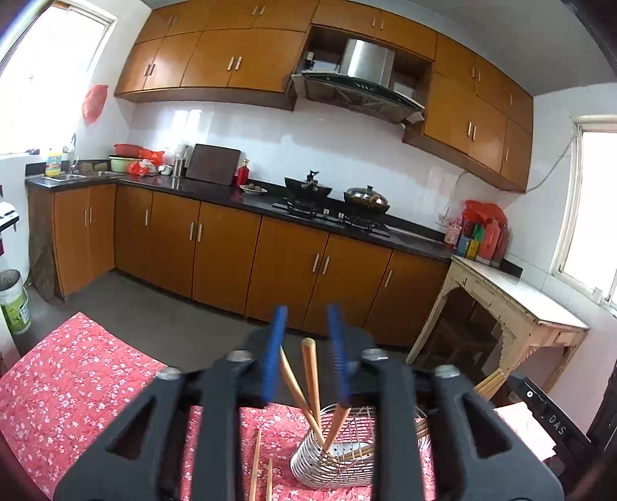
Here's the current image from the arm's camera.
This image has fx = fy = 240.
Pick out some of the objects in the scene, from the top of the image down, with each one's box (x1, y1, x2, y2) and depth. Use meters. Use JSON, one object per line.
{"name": "silver range hood", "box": [292, 39, 424, 123], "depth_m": 1.162}
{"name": "dark cutting board", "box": [186, 144, 241, 186], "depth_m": 1.690}
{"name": "red plastic bag", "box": [139, 148, 165, 167], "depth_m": 1.615}
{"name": "red bottle", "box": [234, 159, 249, 187], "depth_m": 1.695}
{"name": "red plastic bag", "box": [127, 161, 148, 175], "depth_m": 1.458}
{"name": "black wok", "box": [285, 175, 332, 202], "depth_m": 1.374}
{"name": "red plastic bag", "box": [462, 200, 507, 224], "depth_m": 1.620}
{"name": "red bottle", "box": [476, 220, 500, 265], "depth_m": 1.473}
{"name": "wooden stool", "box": [423, 318, 497, 367], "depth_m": 1.015}

